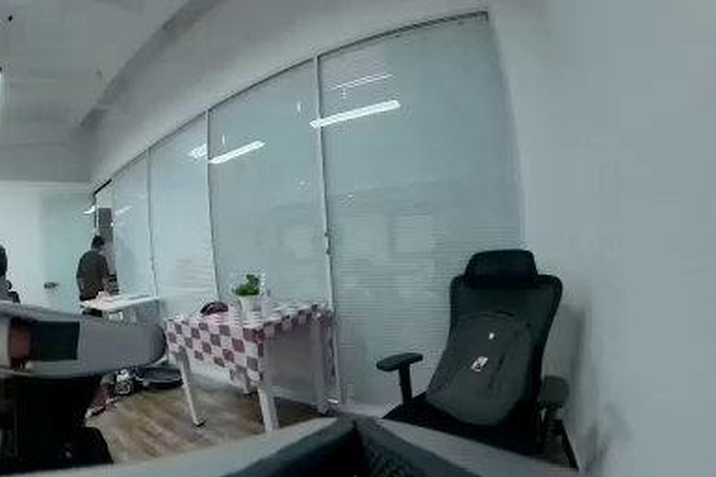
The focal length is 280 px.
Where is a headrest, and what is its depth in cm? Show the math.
Position in the image: (496, 268)
Edges: (466, 268), (535, 268)
Apparent span = 535 - 466 = 69 px
True span ≈ 32.2 cm
Depth = focal length * true span / apparent span = 280 * 32.2 / 69 = 130.7 cm
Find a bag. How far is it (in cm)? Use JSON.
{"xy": [479, 383], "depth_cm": 97.1}
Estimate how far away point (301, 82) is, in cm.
164.9
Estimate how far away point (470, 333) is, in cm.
112.6
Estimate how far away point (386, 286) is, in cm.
161.3
